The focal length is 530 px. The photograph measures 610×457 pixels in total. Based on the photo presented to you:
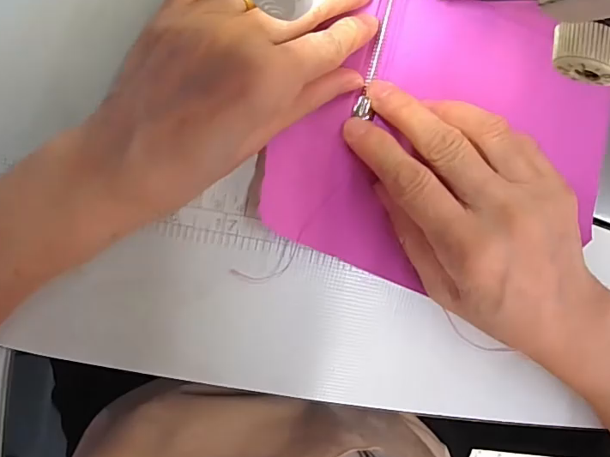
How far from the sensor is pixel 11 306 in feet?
0.619

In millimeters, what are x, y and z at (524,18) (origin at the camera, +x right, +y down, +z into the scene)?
(109, -110, 237)

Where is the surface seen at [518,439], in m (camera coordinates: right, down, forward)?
(0.250, 0.242, 0.546)

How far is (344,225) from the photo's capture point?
23.9 cm

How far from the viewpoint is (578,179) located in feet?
0.814

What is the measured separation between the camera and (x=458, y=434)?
53.8 centimetres

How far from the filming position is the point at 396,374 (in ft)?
0.824

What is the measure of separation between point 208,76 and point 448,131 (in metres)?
0.097

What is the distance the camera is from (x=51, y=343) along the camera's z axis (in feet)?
0.729

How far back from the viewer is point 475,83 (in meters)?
0.238

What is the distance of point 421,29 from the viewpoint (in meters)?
0.233

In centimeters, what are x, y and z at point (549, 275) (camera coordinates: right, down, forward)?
(10.0, 1.7, 20.1)

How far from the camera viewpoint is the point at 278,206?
0.745 ft
